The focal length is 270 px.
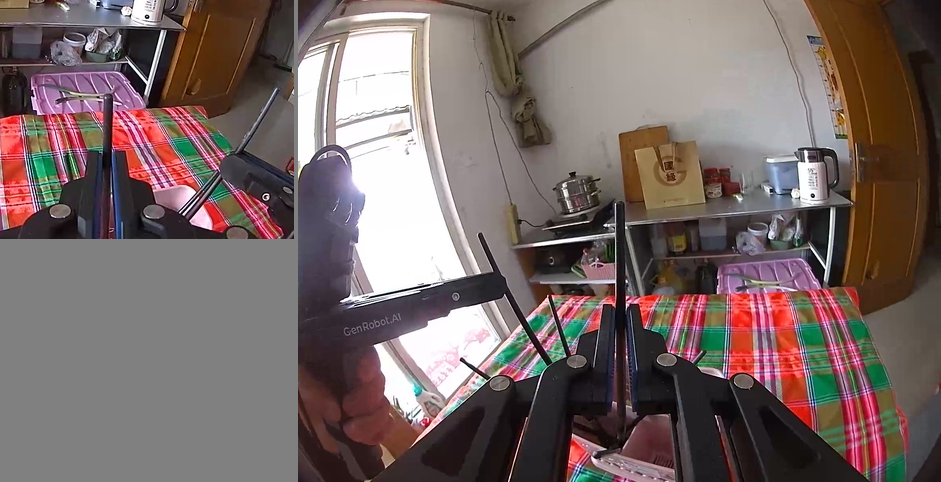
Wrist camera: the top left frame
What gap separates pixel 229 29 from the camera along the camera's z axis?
1.519m

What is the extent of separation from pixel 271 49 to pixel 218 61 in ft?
7.595

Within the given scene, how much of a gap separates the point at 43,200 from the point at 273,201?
1.111 ft

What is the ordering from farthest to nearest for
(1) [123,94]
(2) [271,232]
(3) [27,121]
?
(1) [123,94] > (3) [27,121] > (2) [271,232]

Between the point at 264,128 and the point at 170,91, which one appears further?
the point at 264,128

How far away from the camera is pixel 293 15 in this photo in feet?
10.727

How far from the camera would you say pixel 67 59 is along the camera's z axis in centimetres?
137.9

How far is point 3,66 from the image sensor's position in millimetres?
1242

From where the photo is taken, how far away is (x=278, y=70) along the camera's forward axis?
138.77 inches

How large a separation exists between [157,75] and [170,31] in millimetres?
254

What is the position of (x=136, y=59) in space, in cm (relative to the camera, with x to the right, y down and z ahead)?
(-5.7, -34.7, 153.9)

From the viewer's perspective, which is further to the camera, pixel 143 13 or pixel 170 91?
pixel 170 91

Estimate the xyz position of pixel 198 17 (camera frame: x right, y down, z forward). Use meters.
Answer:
(0.280, -0.519, 1.306)

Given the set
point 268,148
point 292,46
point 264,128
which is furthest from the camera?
point 292,46

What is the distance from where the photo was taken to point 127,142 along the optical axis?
54.1 centimetres

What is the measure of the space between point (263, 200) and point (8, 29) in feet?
4.509

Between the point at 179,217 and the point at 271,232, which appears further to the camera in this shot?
the point at 271,232

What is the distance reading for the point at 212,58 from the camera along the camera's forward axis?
5.193 feet

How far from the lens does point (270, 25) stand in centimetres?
316.0

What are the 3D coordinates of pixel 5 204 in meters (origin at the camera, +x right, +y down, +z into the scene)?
(-0.207, 0.134, 0.349)

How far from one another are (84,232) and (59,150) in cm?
41.9

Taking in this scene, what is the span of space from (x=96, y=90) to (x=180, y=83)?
1.649ft

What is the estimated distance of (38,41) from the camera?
4.151 ft
